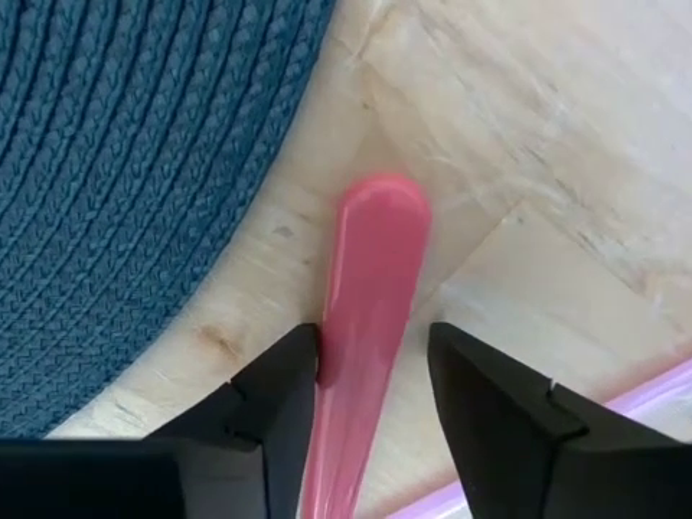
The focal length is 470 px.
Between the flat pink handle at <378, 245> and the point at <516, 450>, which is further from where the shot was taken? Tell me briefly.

The flat pink handle at <378, 245>, I'd say.

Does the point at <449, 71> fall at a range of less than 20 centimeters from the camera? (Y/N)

Y

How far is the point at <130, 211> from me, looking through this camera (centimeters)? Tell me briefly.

Around 8.7 centimeters.

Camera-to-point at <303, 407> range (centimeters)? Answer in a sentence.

The camera is 8.5 centimeters from the point at <303, 407>.

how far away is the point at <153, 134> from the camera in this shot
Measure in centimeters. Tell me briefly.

Somewhere near 8.2 centimeters.

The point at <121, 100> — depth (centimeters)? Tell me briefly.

7.9 centimeters from the camera.

